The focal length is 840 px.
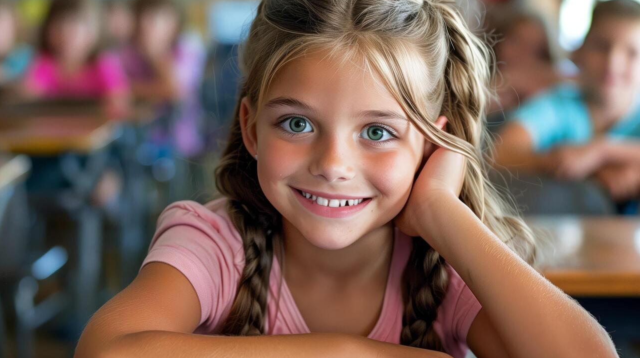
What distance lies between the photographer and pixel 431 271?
3.39ft

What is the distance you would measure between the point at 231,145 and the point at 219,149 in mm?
150

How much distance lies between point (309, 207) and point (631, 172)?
1309 mm

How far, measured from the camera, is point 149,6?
5.86 metres

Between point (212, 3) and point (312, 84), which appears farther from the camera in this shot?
point (212, 3)

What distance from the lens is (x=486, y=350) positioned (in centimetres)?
96

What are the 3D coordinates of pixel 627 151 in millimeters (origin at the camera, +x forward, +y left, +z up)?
(2066, -737, 66)

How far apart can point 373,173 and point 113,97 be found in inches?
140

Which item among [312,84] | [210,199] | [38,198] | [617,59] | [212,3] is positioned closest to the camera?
[312,84]

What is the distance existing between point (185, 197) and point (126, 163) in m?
1.09

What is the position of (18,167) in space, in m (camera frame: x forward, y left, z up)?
(2.11, 0.77, 0.03)

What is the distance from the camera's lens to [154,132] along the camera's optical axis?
505 centimetres

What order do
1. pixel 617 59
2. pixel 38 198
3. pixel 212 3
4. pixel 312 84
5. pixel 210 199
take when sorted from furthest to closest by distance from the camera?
pixel 212 3 > pixel 38 198 > pixel 617 59 > pixel 210 199 > pixel 312 84

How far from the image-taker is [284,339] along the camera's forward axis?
0.79 m

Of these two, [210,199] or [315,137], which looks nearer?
[315,137]

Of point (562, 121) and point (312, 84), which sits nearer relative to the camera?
point (312, 84)

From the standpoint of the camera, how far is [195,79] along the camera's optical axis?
6264 mm

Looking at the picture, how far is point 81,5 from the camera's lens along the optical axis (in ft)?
15.7

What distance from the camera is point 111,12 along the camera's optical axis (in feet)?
25.0

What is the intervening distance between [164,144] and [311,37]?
13.7 feet

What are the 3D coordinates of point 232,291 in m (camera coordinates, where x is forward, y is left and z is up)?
(1.02, 0.11, -0.14)

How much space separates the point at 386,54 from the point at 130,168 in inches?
130

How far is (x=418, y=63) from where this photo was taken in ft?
3.33
